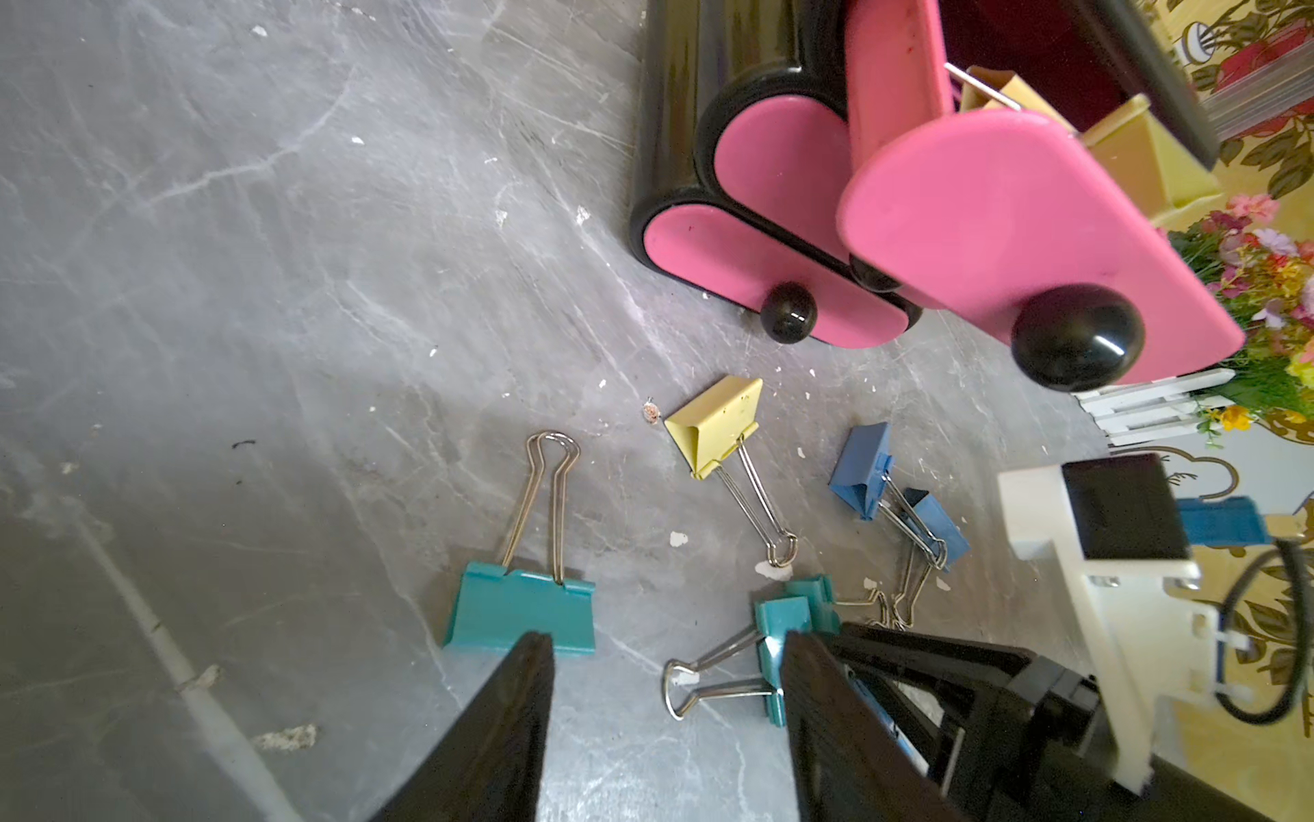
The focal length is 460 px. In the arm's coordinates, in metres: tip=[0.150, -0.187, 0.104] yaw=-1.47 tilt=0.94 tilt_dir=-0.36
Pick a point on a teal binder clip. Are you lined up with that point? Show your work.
Teal binder clip: at (508, 603)
Where the gripper would land if lowered straight down: (532, 621)
Error right in the picture ≈ -0.009 m
Error up in the picture ≈ 0.006 m
Picture right, in the arm's axes = (cos(yaw), sin(yaw)) = (cos(-1.47), sin(-1.47)) = (0.101, -0.995)
Picture up, in the arm's axes = (-sin(yaw), cos(yaw)) = (0.995, 0.101)
Move = error right * picture right + error up * picture up = -0.009 * (0.101, -0.995) + 0.006 * (0.995, 0.101) = (0.005, 0.010) m
Target = tip + move = (0.150, -0.187) + (0.005, 0.010) = (0.155, -0.177) m
Distance to move = sqrt(0.005^2 + 0.010^2) = 0.011 m
Lined up (within 0.02 m)? 0.011 < 0.02, so yes
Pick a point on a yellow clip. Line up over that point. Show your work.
Yellow clip: at (714, 423)
Where the gripper would land if lowered straight down: (532, 621)
Error right in the picture ≈ 0.085 m
Error up in the picture ≈ 0.082 m
Picture right, in the arm's axes = (cos(yaw), sin(yaw)) = (cos(-1.47), sin(-1.47)) = (0.101, -0.995)
Picture up, in the arm's axes = (-sin(yaw), cos(yaw)) = (0.995, 0.101)
Move = error right * picture right + error up * picture up = 0.085 * (0.101, -0.995) + 0.082 * (0.995, 0.101) = (0.090, -0.076) m
Target = tip + move = (0.150, -0.187) + (0.090, -0.076) = (0.240, -0.263) m
Distance to move = sqrt(0.090^2 + (-0.076)^2) = 0.118 m
Lined up to begin with (within 0.02 m)? 0.118 >= 0.02, so no
